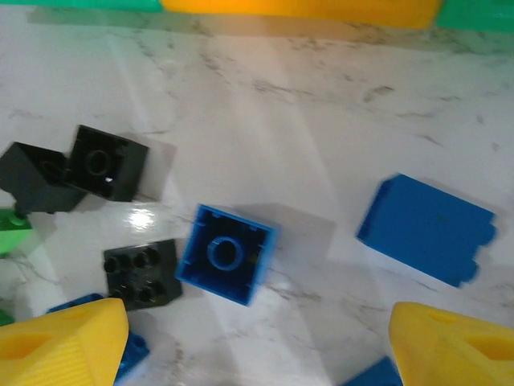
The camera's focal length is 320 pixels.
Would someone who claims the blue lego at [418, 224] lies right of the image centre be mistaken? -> no
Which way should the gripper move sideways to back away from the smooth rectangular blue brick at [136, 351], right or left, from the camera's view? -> right
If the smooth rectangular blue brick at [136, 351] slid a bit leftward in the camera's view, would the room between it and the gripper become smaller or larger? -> larger
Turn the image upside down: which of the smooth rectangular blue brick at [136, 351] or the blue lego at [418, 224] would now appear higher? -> the smooth rectangular blue brick
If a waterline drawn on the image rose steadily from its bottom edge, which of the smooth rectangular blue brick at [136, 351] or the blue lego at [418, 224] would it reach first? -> the smooth rectangular blue brick
